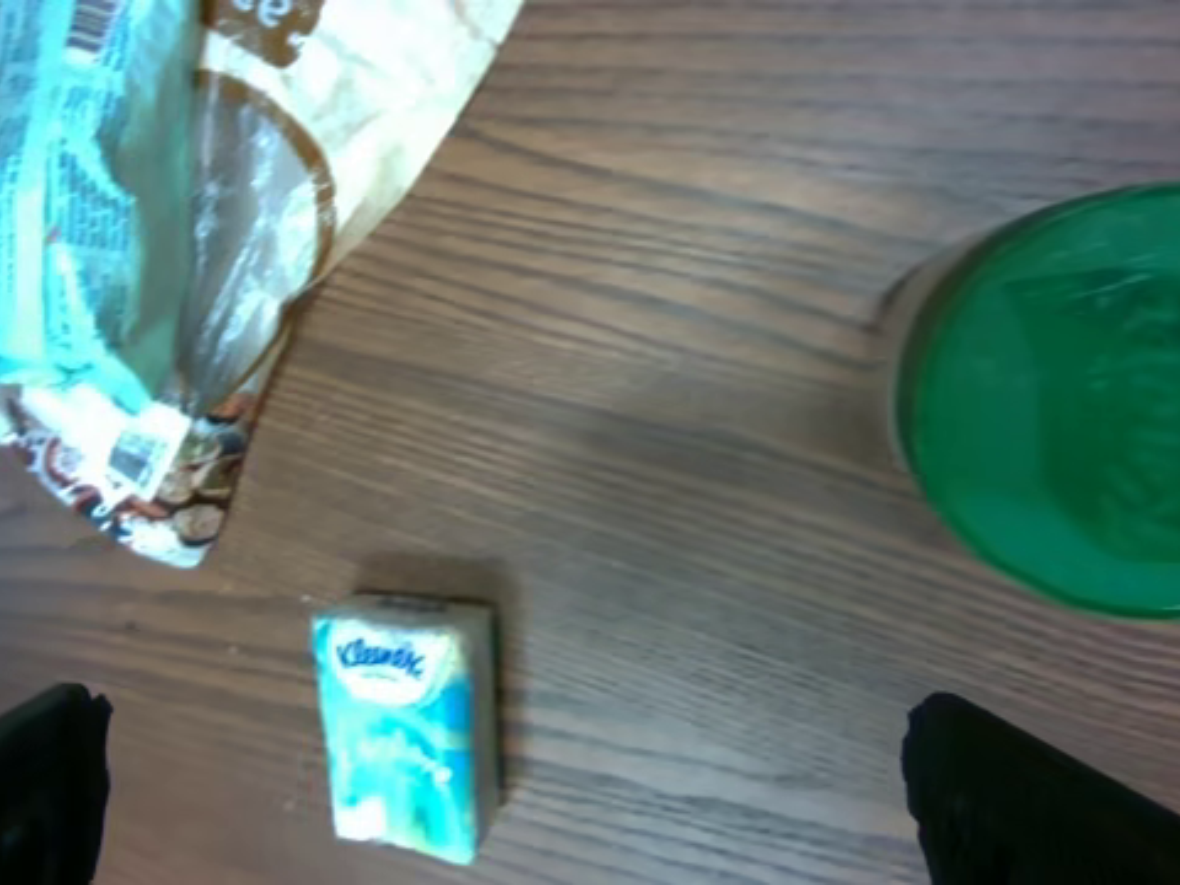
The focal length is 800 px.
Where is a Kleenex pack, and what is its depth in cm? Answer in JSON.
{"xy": [404, 667], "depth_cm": 23.2}
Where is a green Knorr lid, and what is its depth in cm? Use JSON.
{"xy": [1109, 401], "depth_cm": 11.8}
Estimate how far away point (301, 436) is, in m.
0.264
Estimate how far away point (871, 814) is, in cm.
22.3
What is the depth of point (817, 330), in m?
0.207
